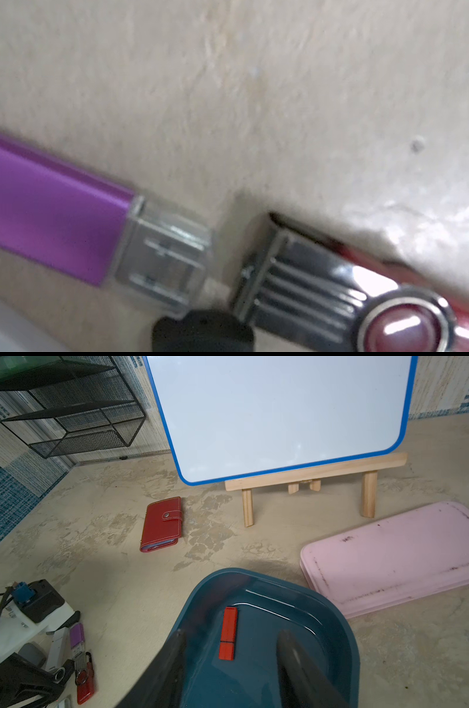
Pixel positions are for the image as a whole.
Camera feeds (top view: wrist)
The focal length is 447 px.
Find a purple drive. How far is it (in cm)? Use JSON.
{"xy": [28, 204], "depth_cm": 7.1}
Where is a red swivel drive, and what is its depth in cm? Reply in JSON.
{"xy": [403, 327], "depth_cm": 7.5}
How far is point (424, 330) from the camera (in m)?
0.075
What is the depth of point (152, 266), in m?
0.076
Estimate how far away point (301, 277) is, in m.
0.074
